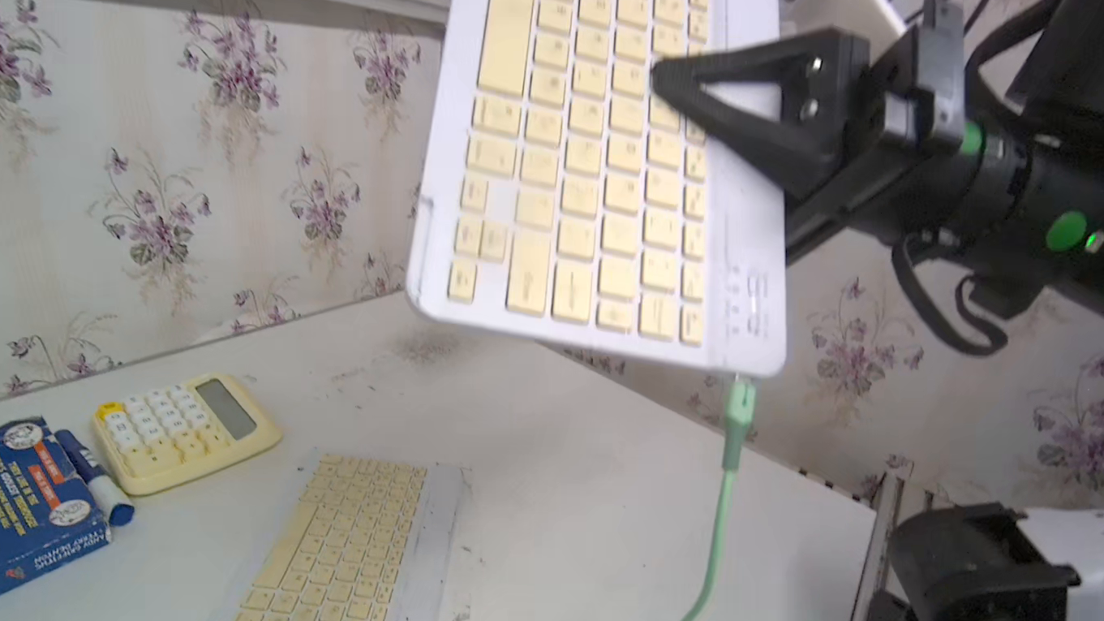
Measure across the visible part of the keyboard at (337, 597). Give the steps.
Physical size ≈ 14.7 cm
Endpoints: (233, 579), (437, 616)
Size in the image = √((437 − 233)² + (616 − 579)²) = 207 px
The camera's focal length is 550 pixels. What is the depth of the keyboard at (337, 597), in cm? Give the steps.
Depth = focal length × physical size / size in the image = 550 × 14.7 / 207 = 39.1 cm
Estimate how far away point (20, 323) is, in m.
0.55
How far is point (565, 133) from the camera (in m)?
0.21
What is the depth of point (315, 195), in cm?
76.7
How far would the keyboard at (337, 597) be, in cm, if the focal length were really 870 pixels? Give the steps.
Depth = focal length × physical size / size in the image = 870 × 14.7 / 207 = 61.8 cm
